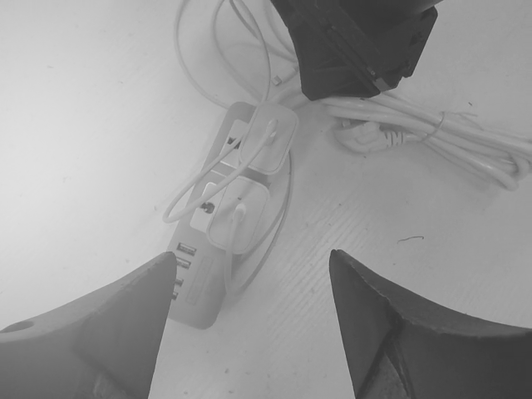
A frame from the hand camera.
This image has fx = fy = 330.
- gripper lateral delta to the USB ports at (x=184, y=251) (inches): 2.0 left
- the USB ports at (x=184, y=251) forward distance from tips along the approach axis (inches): 1.6
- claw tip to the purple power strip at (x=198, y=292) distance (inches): 3.4
